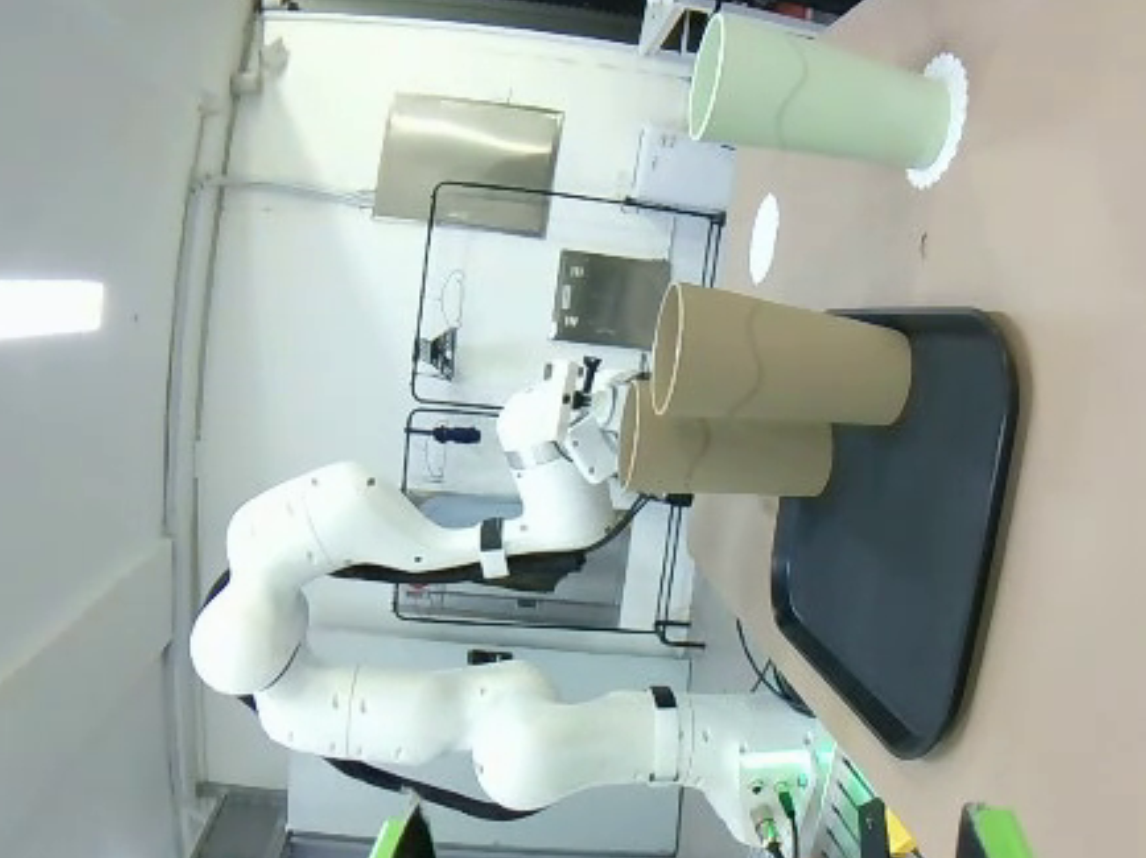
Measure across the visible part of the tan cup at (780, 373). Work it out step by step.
True span ≈ 7.3 cm
Edges: (775, 421), (789, 306)
Span in pixels = √((789 − 775)² + (421 − 306)²) = 116 px
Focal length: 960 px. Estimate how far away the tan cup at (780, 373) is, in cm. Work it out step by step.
Depth = focal length × true span / span in pixels = 960 × 7.3 / 116 = 60.4 cm
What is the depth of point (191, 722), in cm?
434.7
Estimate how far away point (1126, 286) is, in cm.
38.6
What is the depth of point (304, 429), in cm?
406.5
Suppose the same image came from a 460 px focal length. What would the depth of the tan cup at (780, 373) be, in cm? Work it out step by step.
Depth = focal length × true span / span in pixels = 460 × 7.3 / 116 = 28.9 cm
